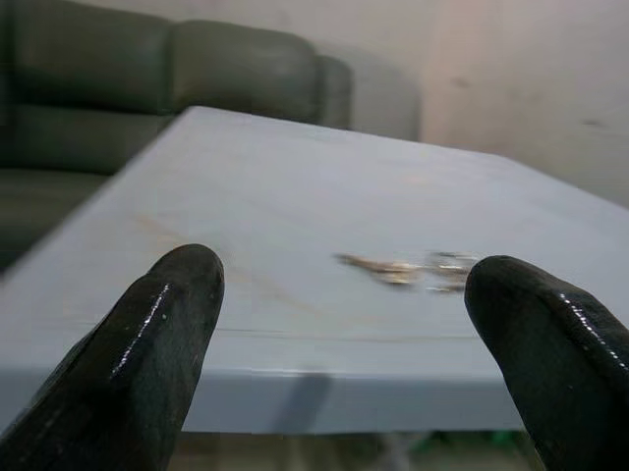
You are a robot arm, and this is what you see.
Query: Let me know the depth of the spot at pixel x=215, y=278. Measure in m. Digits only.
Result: 0.097
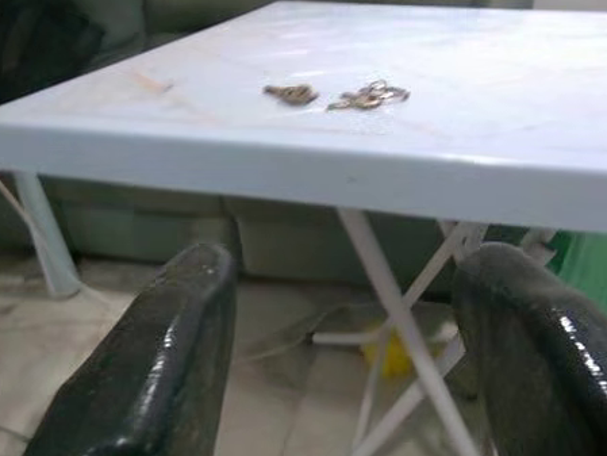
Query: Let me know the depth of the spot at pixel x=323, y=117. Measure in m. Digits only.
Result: 0.404
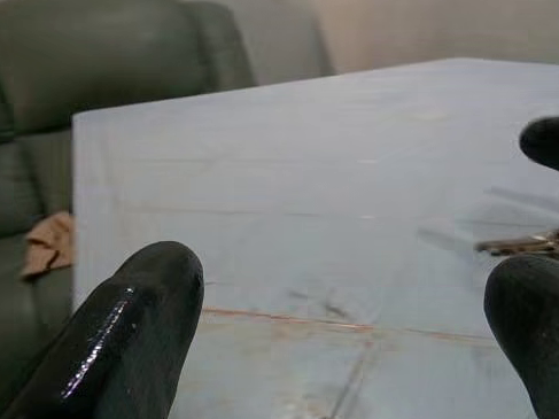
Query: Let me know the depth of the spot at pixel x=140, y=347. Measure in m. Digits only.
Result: 0.071
